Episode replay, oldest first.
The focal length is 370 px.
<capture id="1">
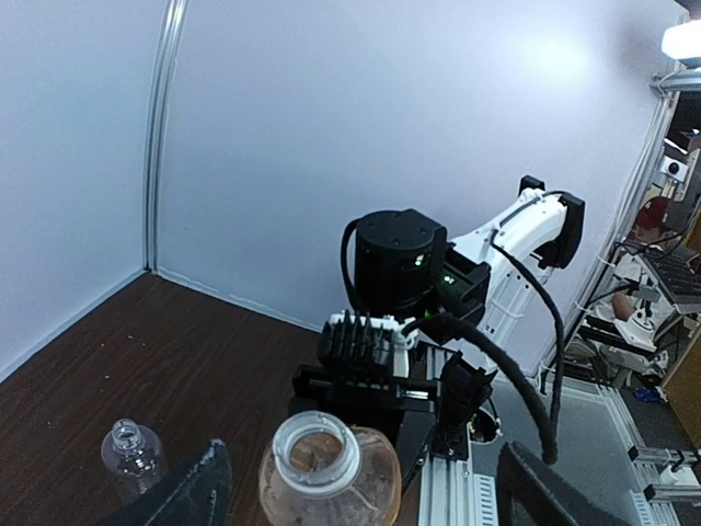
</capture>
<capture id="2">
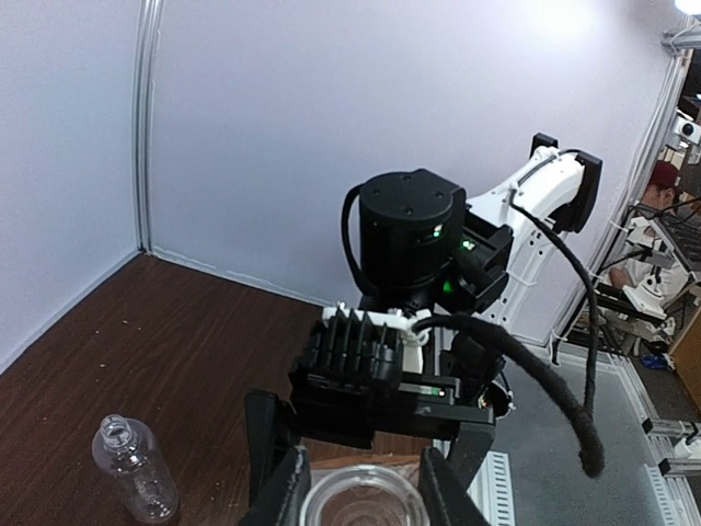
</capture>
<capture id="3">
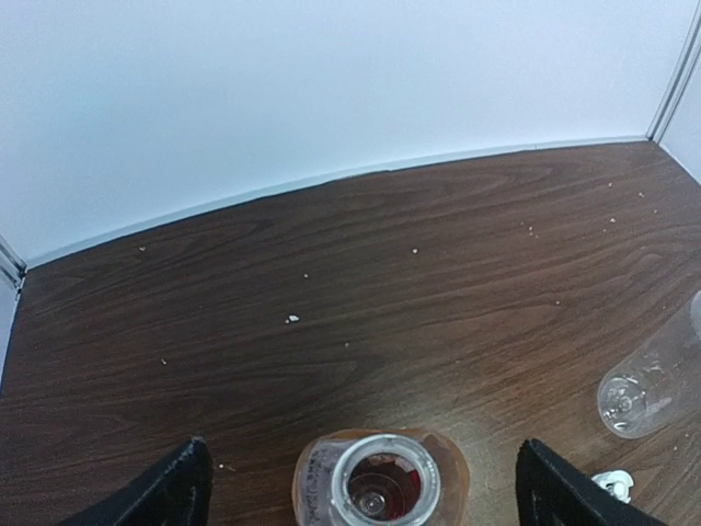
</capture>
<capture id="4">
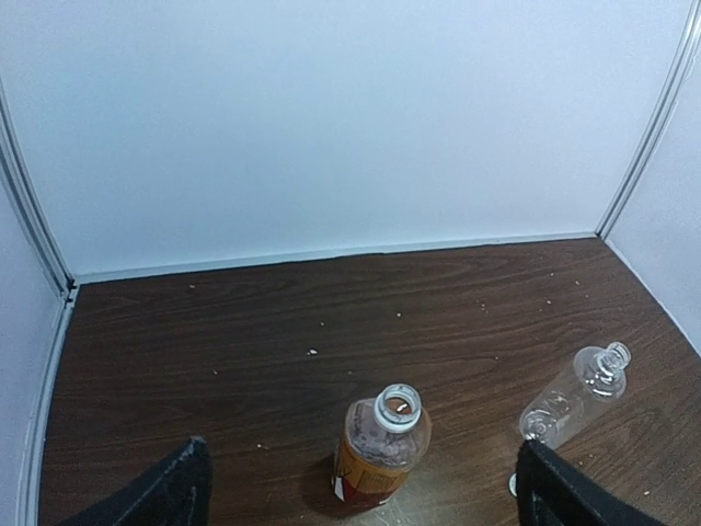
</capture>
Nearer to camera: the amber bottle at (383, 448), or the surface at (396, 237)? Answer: the amber bottle at (383, 448)
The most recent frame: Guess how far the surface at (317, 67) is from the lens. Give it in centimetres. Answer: 41.4 cm
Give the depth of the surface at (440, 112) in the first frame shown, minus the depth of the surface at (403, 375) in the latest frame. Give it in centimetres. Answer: 17.0 cm
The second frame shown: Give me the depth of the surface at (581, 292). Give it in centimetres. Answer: 68.7 cm
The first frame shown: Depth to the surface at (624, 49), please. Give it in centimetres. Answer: 49.3 cm
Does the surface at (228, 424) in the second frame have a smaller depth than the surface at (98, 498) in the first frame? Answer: no
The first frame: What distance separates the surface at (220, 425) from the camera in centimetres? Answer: 50.5 cm
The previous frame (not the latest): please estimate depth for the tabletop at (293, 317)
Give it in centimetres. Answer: 32.3 cm
